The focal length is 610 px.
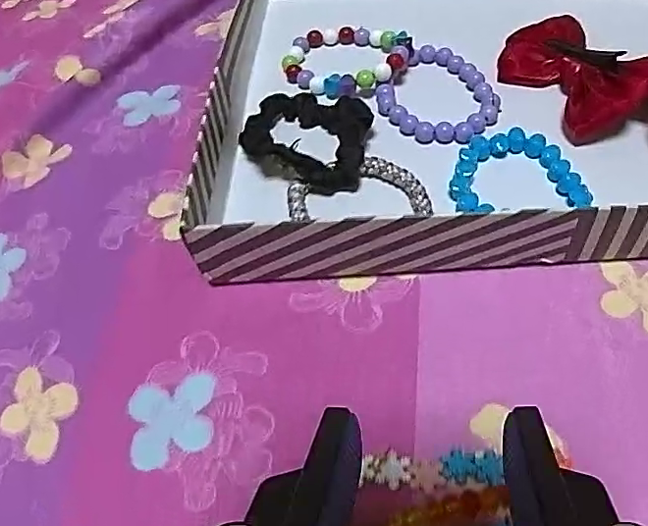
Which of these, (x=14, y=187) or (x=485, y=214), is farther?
(x=14, y=187)

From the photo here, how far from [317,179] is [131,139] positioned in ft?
0.40

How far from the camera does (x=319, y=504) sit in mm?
90

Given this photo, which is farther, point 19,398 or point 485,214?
point 19,398

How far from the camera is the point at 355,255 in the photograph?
0.755 ft

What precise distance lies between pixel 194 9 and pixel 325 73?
124 millimetres

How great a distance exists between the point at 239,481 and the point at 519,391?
0.11m

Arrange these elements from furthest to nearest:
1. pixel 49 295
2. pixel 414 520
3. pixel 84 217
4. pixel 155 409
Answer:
1. pixel 84 217
2. pixel 49 295
3. pixel 155 409
4. pixel 414 520

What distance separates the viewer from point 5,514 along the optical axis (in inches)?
7.98

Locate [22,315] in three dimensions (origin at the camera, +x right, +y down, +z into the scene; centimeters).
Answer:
(-14.2, 2.3, 25.7)

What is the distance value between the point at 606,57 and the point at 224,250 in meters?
0.21

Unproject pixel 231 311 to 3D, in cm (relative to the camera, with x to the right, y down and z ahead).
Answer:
(-3.8, 1.9, 24.4)

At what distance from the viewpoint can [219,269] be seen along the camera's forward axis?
0.788ft

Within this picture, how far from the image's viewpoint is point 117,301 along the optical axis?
0.25 meters

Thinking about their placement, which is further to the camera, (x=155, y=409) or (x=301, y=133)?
(x=301, y=133)

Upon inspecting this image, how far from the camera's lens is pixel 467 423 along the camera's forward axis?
20.3 centimetres

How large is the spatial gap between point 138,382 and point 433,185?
5.96 inches

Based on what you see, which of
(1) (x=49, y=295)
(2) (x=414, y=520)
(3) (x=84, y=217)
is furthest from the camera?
(3) (x=84, y=217)

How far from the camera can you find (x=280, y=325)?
237 millimetres

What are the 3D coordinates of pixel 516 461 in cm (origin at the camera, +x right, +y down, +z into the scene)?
(3.4, 3.7, 10.2)

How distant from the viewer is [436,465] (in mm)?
193

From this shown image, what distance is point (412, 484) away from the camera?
0.19 meters

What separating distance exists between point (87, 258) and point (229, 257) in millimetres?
84
